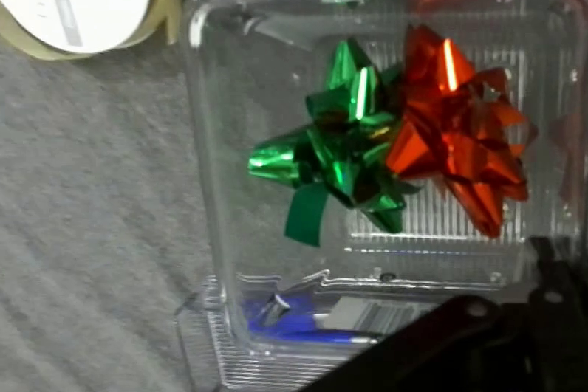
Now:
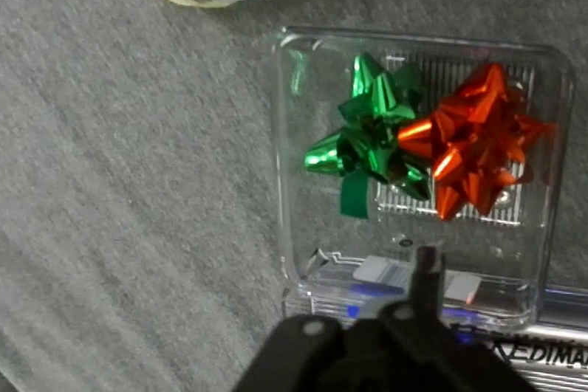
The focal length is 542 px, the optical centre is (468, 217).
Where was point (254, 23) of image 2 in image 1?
[119, 71]
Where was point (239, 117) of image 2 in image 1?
[117, 155]
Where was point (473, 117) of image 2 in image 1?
moved
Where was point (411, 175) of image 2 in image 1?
moved
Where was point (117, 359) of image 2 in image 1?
[35, 390]
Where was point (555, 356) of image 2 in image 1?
hidden
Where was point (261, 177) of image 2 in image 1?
[146, 208]
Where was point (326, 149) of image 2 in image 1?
moved
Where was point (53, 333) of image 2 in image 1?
out of view
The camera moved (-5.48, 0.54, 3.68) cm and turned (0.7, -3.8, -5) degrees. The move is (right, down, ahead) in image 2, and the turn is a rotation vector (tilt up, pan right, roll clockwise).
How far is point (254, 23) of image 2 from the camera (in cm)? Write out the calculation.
In image 1: (119, 71)
Lens distortion: small
With the camera's turn undone = (119, 71) rotated by (-0.7, 3.8, 5) degrees = (182, 56)
Disparity in x = 182 - 254 = -72 px
Pixels from centre = 182 - 468 = -286 px
Depth = (focal length · move right - pixels from centre · move ahead) / disparity = (542 · (-5.48) - (-286) · 3.68) / (-72) = (-2970.16 - (-1052.48)) / (-72) = -1917.68 / (-72) = 26.6 cm
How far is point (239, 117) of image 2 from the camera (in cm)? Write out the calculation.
In image 1: (117, 155)
Lens distortion: small
With the camera's turn undone = (117, 155) rotated by (-0.7, 3.8, 5) degrees = (173, 136)
Disparity in x = 173 - 239 = -66 px
Pixels from centre = 173 - 468 = -295 px
Depth = (focal length · move right - pixels from centre · move ahead) / disparity = (542 · (-5.48) - (-295) · 3.68) / (-66) = (-2970.16 - (-1085.6)) / (-66) = -1884.56 / (-66) = 28.6 cm
